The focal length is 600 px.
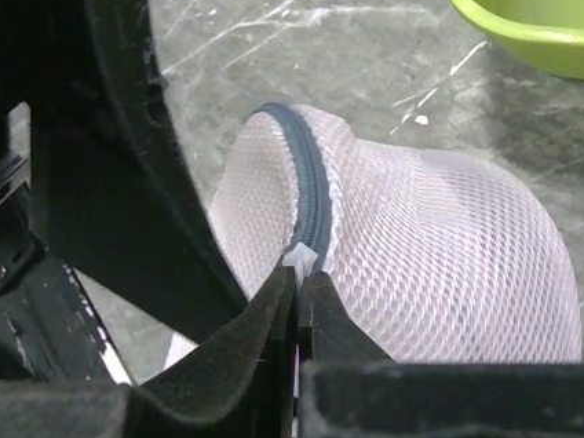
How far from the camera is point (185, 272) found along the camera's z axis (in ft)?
0.493

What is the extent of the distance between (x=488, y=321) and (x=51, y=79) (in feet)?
0.432

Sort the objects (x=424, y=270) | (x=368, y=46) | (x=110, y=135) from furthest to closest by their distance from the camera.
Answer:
(x=368, y=46)
(x=424, y=270)
(x=110, y=135)

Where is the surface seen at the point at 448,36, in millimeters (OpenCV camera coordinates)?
(100, -117, 376)

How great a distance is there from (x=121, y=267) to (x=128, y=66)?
6.1 cm

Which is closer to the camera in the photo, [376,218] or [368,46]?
[376,218]

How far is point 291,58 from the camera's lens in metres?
0.426

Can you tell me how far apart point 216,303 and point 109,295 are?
12.08 inches

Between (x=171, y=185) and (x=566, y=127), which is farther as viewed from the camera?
(x=566, y=127)

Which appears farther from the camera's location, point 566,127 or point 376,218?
point 566,127

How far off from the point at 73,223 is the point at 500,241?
0.405 feet

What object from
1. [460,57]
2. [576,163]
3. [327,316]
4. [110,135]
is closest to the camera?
[327,316]

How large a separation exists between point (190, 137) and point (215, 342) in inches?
14.38

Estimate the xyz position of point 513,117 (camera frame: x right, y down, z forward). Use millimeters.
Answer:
(130, -59, 342)

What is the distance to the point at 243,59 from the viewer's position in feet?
1.461

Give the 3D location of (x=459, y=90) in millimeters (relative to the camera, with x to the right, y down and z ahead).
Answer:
(103, -79, 362)

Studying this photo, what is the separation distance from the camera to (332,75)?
40.6cm

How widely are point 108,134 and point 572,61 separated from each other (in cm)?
24.7

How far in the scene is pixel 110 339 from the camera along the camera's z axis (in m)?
0.425

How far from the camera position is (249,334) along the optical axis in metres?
0.099

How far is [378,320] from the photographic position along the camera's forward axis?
161 mm

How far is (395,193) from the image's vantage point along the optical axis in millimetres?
181

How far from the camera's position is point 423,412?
3.2 centimetres
